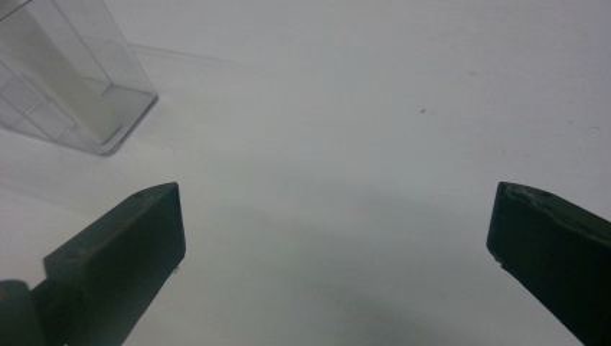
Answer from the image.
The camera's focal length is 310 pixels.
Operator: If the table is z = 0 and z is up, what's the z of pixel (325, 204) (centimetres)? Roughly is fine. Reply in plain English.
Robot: Its height is 0 centimetres.
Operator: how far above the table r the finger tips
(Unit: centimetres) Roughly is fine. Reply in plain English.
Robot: The drop is 5 centimetres.
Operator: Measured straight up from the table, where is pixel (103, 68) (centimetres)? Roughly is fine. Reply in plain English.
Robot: It's 4 centimetres up.
